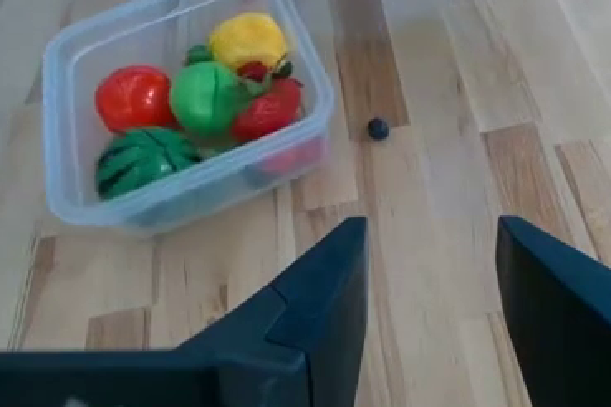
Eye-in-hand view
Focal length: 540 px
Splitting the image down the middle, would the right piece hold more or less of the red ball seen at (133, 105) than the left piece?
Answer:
less
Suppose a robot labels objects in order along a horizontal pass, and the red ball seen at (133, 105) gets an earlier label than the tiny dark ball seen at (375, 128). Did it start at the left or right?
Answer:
left
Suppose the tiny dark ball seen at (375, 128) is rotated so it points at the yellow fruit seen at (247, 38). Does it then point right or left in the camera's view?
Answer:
left
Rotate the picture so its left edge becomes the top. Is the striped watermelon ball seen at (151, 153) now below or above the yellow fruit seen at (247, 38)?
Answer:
above
